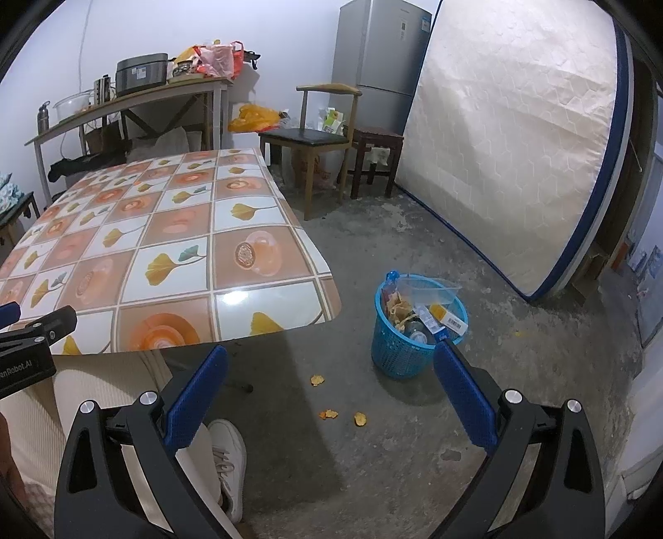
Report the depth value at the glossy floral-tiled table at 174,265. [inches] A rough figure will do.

9 in

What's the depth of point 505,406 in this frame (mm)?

59 mm

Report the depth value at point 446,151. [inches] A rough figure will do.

53 in

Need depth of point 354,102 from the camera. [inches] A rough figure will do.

44 in

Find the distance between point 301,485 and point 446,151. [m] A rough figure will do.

1.72 m

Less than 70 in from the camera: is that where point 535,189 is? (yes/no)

Yes

